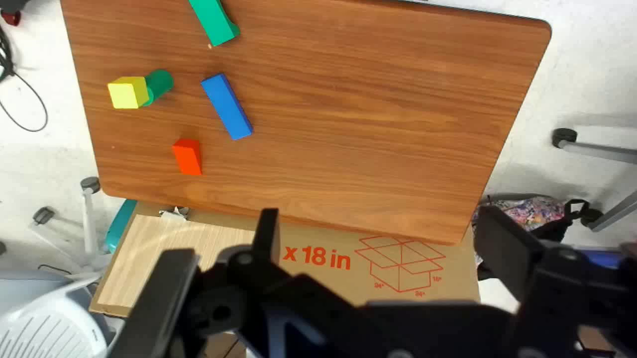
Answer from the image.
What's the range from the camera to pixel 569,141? Around 1.150 m.
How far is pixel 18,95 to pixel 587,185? roughly 2.081 m
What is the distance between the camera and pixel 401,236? I'd say 0.602 m.
